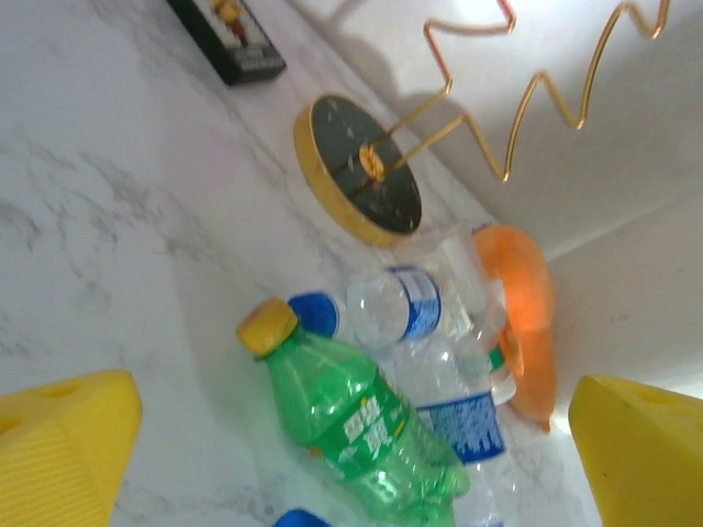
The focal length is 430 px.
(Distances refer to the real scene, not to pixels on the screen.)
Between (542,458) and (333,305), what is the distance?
1.148ft

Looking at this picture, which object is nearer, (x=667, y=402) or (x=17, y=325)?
(x=667, y=402)

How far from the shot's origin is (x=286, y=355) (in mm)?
215

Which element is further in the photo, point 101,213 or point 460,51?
point 460,51

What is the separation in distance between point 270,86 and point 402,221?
0.166 m

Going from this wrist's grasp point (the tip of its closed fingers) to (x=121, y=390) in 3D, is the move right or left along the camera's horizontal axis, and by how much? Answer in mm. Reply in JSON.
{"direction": "left", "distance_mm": 48}

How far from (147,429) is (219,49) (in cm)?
26.4

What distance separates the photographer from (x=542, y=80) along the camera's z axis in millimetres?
510

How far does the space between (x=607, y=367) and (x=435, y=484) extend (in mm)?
315

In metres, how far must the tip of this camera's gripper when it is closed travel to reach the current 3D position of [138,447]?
0.137

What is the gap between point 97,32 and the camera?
0.258m

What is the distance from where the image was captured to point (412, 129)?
1.887 feet

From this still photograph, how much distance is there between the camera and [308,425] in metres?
0.209

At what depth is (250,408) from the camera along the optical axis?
23.0 cm

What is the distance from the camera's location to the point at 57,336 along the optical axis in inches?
7.03

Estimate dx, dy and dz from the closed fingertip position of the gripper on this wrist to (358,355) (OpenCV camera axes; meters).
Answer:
(0.004, 0.020, 0.131)

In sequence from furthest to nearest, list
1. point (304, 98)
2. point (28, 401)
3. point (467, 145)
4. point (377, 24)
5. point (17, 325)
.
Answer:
point (467, 145) > point (377, 24) > point (304, 98) > point (17, 325) > point (28, 401)

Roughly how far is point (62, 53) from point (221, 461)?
0.768ft

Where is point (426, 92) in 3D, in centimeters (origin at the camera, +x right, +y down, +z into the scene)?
(9.6, -21.1, 53.6)

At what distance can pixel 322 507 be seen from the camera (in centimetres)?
23.7

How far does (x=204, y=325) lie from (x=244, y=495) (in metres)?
0.087

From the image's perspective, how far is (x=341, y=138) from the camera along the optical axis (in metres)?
0.379

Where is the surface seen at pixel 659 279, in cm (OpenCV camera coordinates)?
(30.8, 1.8, 42.3)

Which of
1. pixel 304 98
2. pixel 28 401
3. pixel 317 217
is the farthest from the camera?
pixel 304 98

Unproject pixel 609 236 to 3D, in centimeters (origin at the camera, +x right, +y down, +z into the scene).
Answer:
(30.6, -3.0, 50.4)

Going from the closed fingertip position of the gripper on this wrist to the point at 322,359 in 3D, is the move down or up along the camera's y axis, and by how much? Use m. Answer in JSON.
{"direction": "down", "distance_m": 0.020}

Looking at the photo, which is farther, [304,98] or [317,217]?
[304,98]
